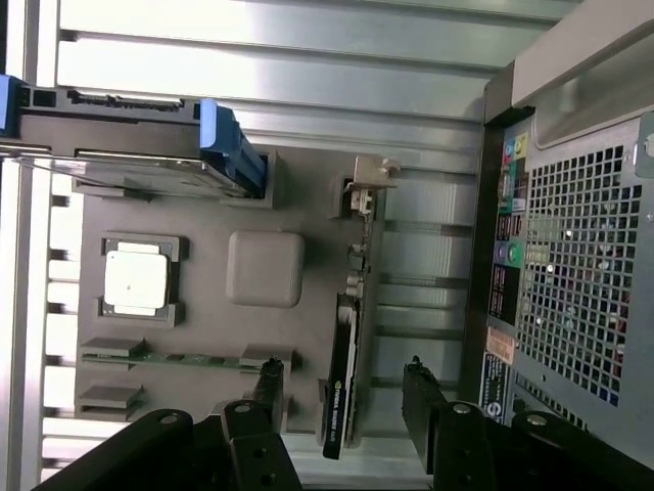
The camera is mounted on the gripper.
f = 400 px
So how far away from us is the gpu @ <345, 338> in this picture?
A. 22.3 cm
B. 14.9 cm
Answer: A
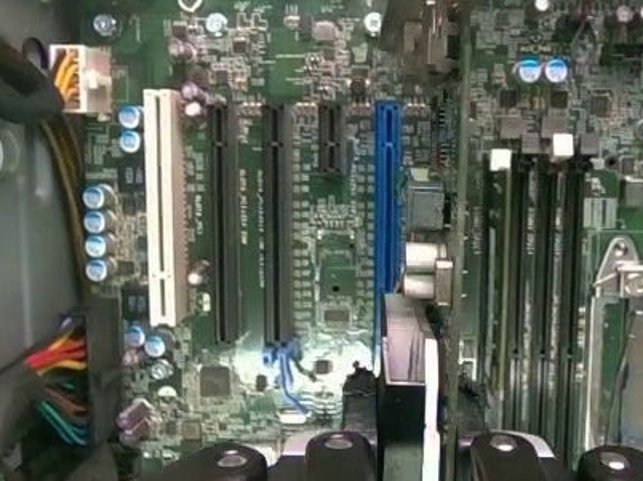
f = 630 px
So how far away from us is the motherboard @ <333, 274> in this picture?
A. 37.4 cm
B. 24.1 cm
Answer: B
